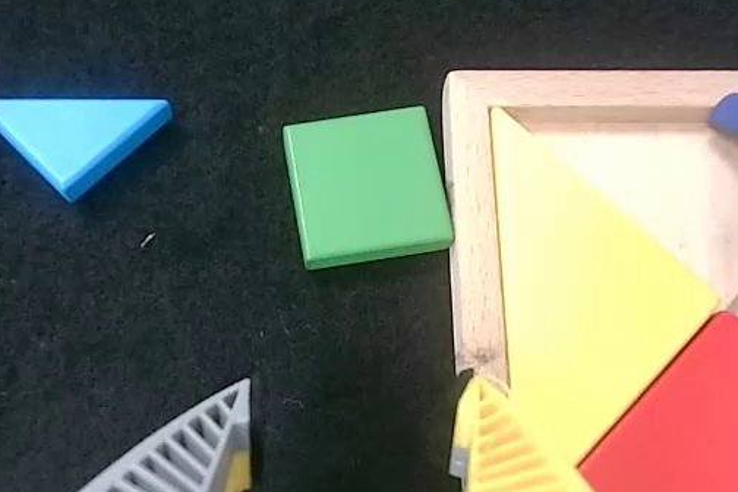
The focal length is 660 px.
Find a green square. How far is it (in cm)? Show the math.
Pixel: (368, 186)
Edge pixels: (293, 199), (439, 175)
Apparent span = sqrt((439 - 293)^2 + (199 - 175)^2) = 148 px
True span ≈ 3.5 cm
Depth = focal length * true span / apparent span = 660 * 3.5 / 148 = 15.6 cm
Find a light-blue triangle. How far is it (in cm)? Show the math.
Pixel: (76, 133)
Edge pixels: (72, 98), (72, 201)
Apparent span = 201 - 98 = 103 px
True span ≈ 2.5 cm
Depth = focal length * true span / apparent span = 660 * 2.5 / 103 = 16.0 cm
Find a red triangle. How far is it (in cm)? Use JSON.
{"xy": [705, 425], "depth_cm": 14.7}
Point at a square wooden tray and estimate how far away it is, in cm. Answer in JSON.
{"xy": [470, 248], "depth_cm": 15.4}
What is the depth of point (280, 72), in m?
0.17
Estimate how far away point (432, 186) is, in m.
0.15
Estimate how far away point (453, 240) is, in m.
0.15
